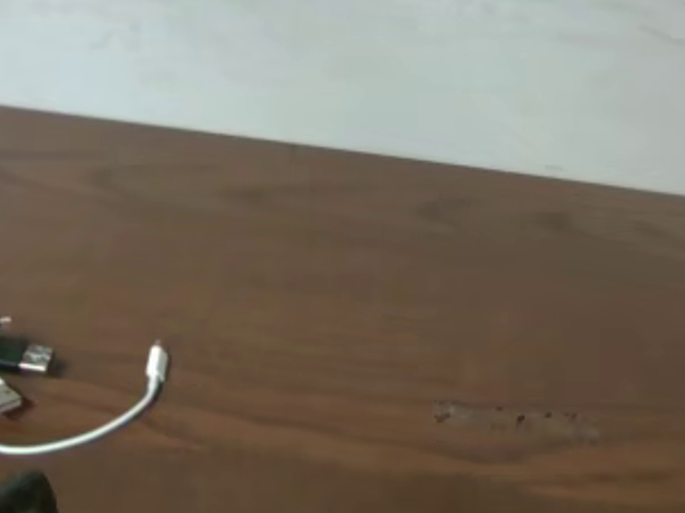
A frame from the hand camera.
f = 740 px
Seen from the camera, which is farther off, the surface at <647, 312> or the surface at <387, 53>? Answer in a sentence.
Between the surface at <647, 312> and the surface at <387, 53>, the greater distance from the camera belongs to the surface at <387, 53>.
i need the depth for the surface at <270, 387>
Answer in a sentence.
The surface at <270, 387> has a depth from the camera of 361 millimeters.
The surface at <150, 152> — depth? Answer in a sentence.
The depth of the surface at <150, 152> is 587 millimeters.
Give me the range from the camera to the surface at <649, 161>. Answer in a sentence.
The depth of the surface at <649, 161> is 587 millimeters.
